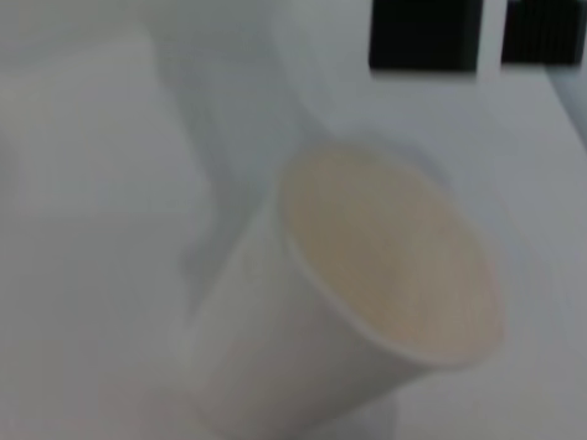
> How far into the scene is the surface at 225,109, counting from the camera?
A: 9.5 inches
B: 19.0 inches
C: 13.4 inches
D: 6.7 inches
C
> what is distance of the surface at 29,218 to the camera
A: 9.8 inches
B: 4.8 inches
A
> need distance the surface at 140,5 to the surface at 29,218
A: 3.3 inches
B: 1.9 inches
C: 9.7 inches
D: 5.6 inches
D
